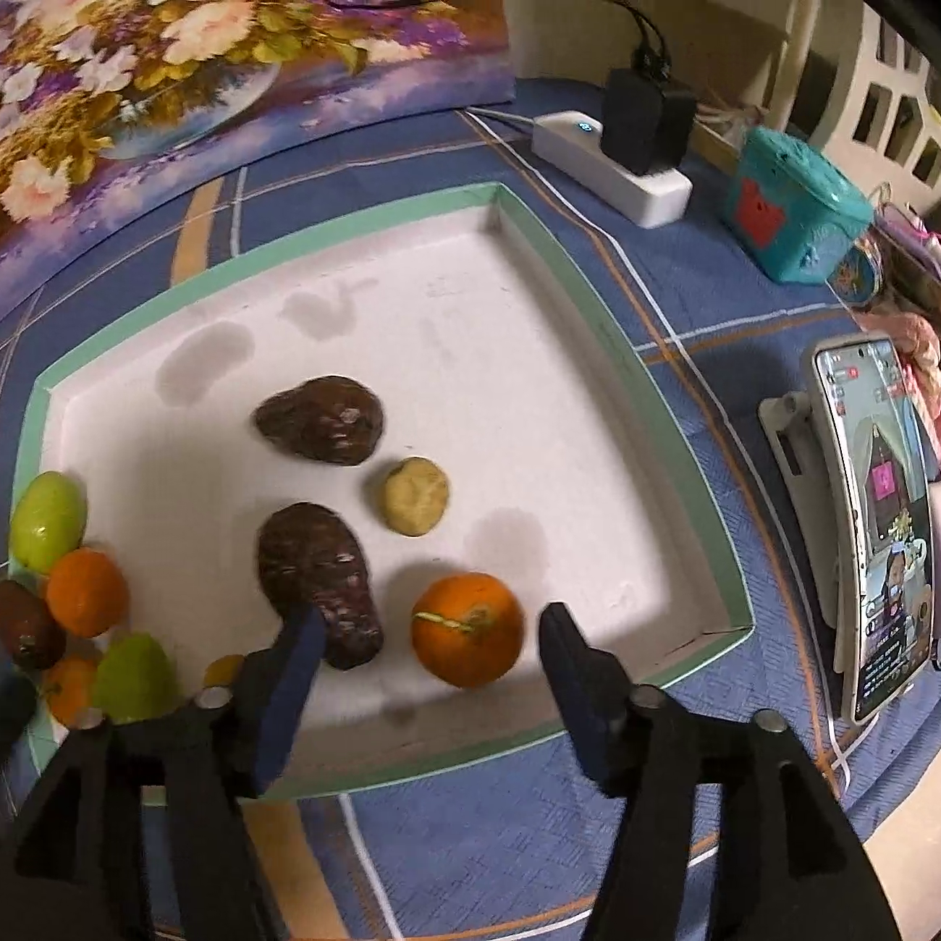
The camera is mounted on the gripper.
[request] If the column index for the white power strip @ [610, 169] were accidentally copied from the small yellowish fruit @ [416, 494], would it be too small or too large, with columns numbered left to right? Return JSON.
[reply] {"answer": "too small"}
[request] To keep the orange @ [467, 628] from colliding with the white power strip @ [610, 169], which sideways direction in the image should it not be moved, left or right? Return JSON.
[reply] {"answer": "right"}
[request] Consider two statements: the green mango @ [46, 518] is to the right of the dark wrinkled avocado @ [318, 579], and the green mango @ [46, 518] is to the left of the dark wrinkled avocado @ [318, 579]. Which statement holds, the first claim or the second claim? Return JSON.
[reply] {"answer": "the second claim"}
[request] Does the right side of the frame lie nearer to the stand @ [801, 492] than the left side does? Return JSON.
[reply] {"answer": "yes"}
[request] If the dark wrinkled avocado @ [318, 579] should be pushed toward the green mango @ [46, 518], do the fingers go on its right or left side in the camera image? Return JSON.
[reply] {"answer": "right"}
